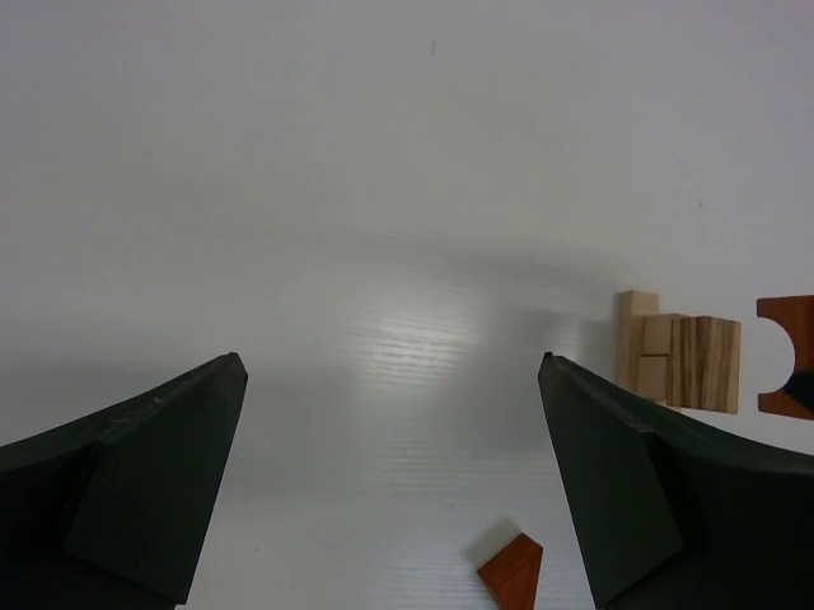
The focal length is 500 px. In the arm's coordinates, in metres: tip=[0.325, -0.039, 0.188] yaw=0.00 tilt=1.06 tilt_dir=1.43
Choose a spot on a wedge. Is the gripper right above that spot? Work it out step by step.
Wedge: pixel (511, 572)
Where the gripper would land: (332, 381)
Gap right in the image ≈ 0.114 m
Gap up in the image ≈ -0.121 m
Image right, in the arm's axes = (cos(yaw), sin(yaw)) = (cos(0.00), sin(0.00)) = (1.000, 0.000)
Image up, in the arm's axes = (-sin(yaw), cos(yaw)) = (0.000, 1.000)
Move = gap right × image right + gap up × image up = 0.114 × (1.000, 0.000) + (-0.121) × (0.000, 1.000) = (0.114, -0.121) m
Goal = tip + move = (0.325, -0.039) + (0.114, -0.121) = (0.439, -0.160) m
Distance to move = √(0.114² + (-0.121)²) = 0.166 m
Lined up (within 0.02 m)? 0.166 ≥ 0.02, so no
